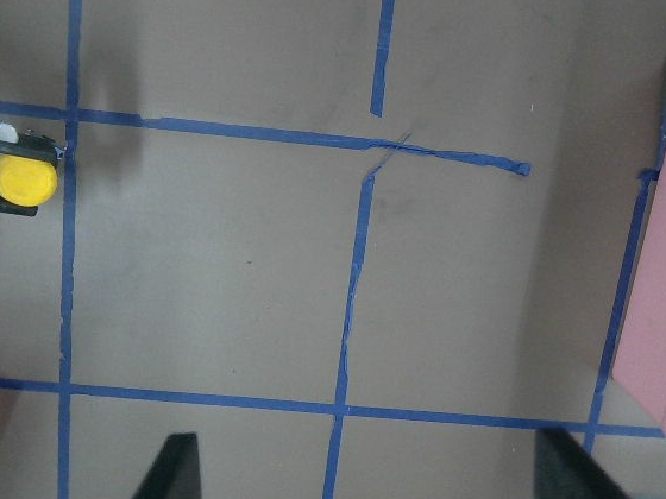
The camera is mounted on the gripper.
Can you estimate how far pixel (96,115) is from pixel (471,469) (millimetres)? Answer in JSON.
Answer:
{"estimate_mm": 452}
Tell me the distance from the viewpoint to pixel (96,115). (in millimetres) Answer in JSON.
Answer:
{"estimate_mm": 436}
Can you estimate how far pixel (664,456) is from pixel (575,2) (millimetres)? Answer in JSON.
Answer:
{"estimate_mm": 418}
Between pixel (575,2) and pixel (664,456), which is nearer the lens? Answer in JSON.
Answer:
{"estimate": "pixel (575,2)"}
I want to know how far pixel (202,285) is from the camera. (in millimetres) Answer in JSON.
Answer:
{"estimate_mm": 468}
Tell me how far into the scene pixel (81,480) sits, measured from the camera. (in millimetres) Answer in JSON.
Answer:
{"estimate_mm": 499}
Let me know the depth of pixel (576,228). (in millimetres) Answer in JSON.
Answer:
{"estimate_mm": 476}
Work out how far pixel (471,469) is from the camera's viewpoint. (in millimetres) Answer in JSON.
Answer:
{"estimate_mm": 517}
